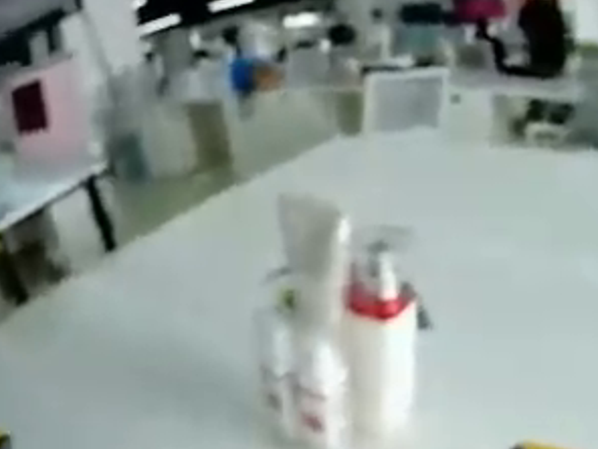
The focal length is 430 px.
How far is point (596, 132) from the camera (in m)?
1.567
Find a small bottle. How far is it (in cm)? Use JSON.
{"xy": [320, 369], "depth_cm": 25.6}
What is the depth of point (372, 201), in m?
0.749
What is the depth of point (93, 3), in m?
3.714
